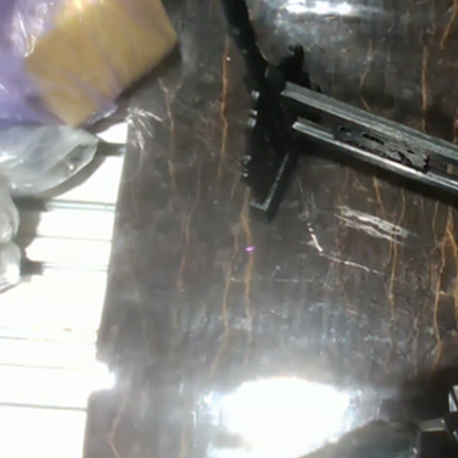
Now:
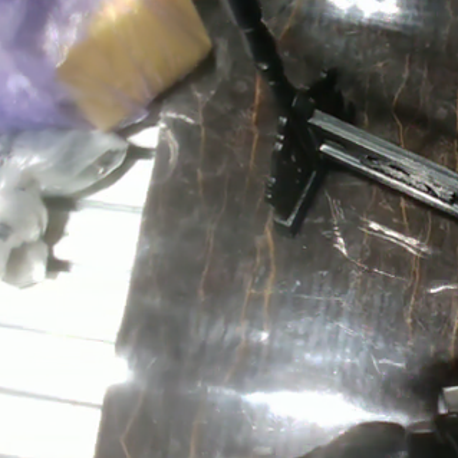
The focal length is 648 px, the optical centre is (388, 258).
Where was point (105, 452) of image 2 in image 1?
[93, 454]
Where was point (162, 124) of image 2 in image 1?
[130, 119]
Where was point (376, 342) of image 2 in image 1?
[360, 320]
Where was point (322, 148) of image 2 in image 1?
[294, 126]
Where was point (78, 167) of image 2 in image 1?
[48, 163]
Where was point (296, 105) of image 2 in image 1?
[268, 76]
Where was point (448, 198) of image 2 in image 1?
[422, 165]
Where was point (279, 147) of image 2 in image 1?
[252, 123]
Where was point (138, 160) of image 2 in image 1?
[108, 156]
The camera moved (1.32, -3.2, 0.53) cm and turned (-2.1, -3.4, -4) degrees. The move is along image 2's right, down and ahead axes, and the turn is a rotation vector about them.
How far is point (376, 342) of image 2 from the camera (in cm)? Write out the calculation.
Same point in image 1: (360, 320)
Lens distortion: small
With the camera's turn undone = (360, 320) rotated by (2.1, 3.4, 4) degrees = (395, 295)
Disparity in y = 295 - 342 = -47 px
Pixels from centre = 295 - 258 = 37 px
Depth = (focal length × move down - pixels from centre × move ahead) / disparity = (648 × (-3.2) - 37 × 0.53) / (-47) = (-2073.6 - 19.61) / (-47) = -2093.21 / (-47) = 44.5 cm
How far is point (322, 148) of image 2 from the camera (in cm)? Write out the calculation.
Same point in image 1: (294, 126)
Lens distortion: small
With the camera's turn undone = (294, 126) rotated by (2.1, 3.4, 4) degrees = (343, 97)
Disparity in y = 97 - 148 = -51 px
Pixels from centre = 97 - 258 = -161 px
Depth = (focal length × move down - pixels from centre × move ahead) / disparity = (648 × (-3.2) - (-161) × 0.53) / (-51) = (-2073.6 - (-85.33)) / (-51) = -1988.27 / (-51) = 39.0 cm
